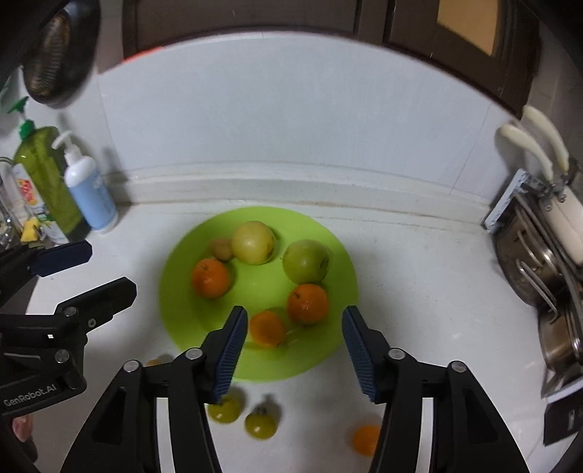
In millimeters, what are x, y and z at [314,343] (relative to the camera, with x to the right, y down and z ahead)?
(19, 88, 199)

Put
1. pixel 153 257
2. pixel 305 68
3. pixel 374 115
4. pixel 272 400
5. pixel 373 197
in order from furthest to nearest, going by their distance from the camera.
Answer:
pixel 373 197 > pixel 153 257 > pixel 374 115 > pixel 305 68 > pixel 272 400

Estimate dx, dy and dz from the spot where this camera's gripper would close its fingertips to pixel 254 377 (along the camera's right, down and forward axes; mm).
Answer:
(-36, 74, 42)

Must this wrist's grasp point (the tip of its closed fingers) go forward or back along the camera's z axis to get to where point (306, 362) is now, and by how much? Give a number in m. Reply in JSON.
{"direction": "forward", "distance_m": 0.055}

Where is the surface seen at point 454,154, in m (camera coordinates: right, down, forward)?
(0.258, -0.155, 0.271)

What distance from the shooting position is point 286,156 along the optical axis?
29.9 centimetres

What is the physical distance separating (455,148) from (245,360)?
0.407 metres

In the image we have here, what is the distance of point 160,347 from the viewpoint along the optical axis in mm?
193

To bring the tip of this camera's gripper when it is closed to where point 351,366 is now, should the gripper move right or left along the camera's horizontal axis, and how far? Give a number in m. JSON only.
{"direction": "right", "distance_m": 0.056}

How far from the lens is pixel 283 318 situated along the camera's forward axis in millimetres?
224

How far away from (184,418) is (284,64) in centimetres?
30.3

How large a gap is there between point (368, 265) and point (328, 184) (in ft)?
0.431

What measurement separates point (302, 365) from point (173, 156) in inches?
12.93

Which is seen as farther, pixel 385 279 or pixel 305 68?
pixel 385 279

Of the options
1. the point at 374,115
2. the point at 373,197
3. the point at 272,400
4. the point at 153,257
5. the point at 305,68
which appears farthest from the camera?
the point at 373,197

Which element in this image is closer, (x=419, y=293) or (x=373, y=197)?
(x=419, y=293)

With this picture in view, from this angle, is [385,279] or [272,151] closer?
[385,279]

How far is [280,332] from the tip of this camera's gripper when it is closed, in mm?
72

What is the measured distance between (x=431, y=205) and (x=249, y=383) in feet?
1.264

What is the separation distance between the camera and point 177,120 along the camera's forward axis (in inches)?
9.47

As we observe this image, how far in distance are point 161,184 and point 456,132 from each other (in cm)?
47.1

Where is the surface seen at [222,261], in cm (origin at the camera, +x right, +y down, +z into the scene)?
(-8.4, 1.3, 25.3)

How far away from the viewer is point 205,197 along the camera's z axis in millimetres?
331

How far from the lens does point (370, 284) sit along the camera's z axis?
0.263 m

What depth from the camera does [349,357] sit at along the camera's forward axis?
0.675ft

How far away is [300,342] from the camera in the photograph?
0.658 feet

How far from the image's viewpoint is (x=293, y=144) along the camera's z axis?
283 millimetres
